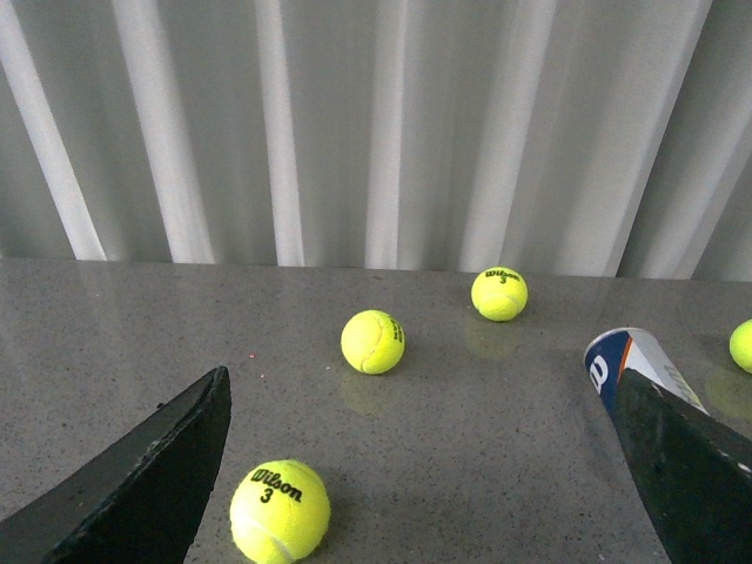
Measured against the claw, the can at pixel (635, 358) lies right.
The can at pixel (635, 358) lies at roughly 373 mm from the camera.
